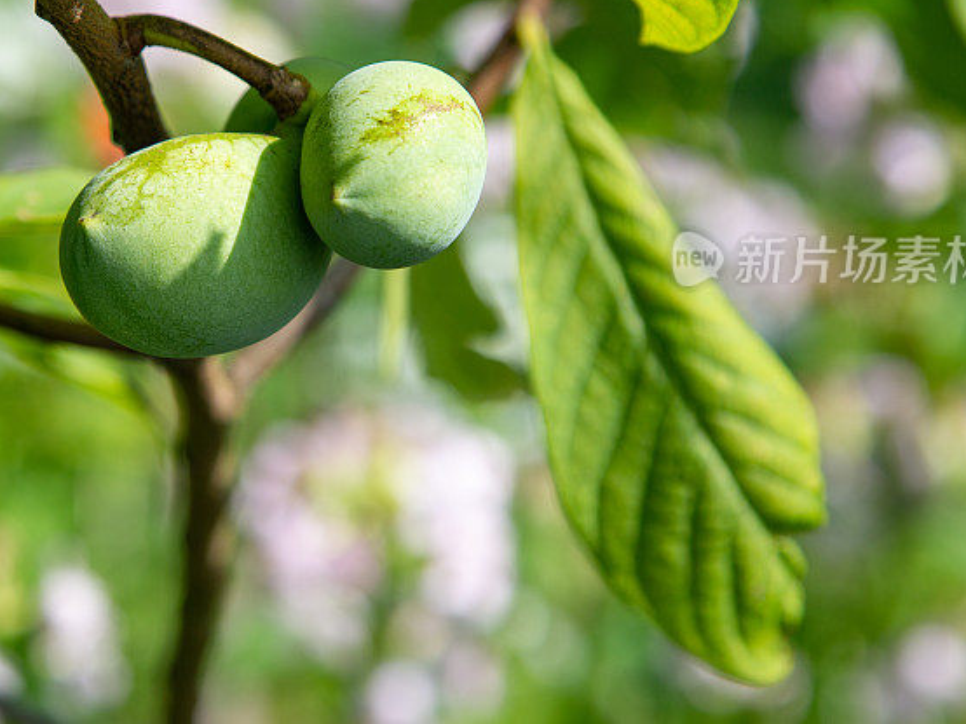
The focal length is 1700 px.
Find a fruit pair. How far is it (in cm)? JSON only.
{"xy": [274, 206], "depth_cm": 37.1}
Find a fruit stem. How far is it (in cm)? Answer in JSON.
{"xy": [218, 54], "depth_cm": 37.5}
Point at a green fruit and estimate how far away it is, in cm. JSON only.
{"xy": [194, 245], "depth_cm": 36.0}
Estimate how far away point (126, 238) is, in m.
0.359
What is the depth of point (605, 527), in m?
0.482
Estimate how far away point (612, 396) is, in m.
0.476
